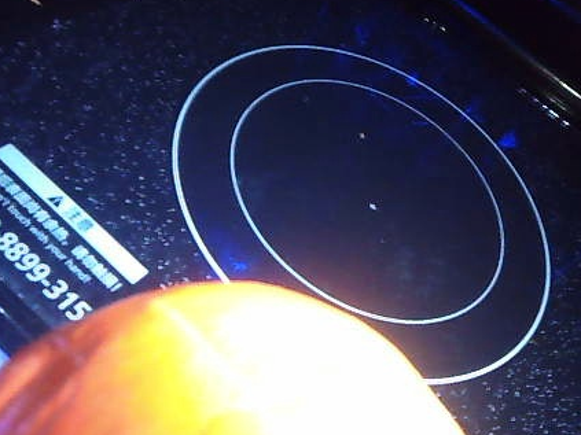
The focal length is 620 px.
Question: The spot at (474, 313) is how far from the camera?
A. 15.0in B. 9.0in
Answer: B

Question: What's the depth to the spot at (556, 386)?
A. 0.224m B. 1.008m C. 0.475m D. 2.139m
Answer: A

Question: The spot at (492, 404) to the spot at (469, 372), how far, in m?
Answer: 0.012m

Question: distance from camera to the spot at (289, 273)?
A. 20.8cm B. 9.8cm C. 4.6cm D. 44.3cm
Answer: A

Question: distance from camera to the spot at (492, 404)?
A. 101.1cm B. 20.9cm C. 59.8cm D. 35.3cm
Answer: B

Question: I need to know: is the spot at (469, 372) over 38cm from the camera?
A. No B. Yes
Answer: A

